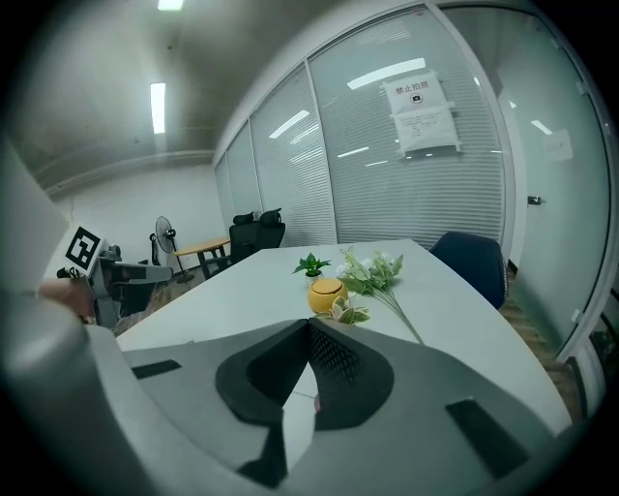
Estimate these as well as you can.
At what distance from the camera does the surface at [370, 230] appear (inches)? 38.0 in
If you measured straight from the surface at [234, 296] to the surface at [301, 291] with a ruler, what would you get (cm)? 23.3 cm
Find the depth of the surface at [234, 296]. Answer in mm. 458 mm
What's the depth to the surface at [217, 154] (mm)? 2719 mm
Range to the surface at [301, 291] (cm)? 44.9 cm
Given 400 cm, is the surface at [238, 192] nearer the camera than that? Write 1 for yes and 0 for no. 1
